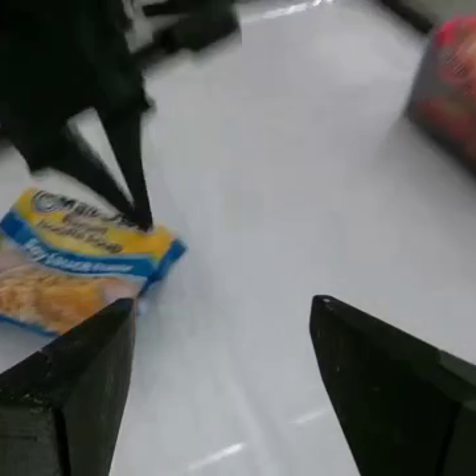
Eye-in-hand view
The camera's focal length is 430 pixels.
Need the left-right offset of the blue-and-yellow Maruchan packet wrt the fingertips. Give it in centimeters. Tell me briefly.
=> About 9.2 cm to the left, I think.
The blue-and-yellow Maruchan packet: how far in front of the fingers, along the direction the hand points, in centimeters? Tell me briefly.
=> Roughly 17.3 cm ahead of the tips.
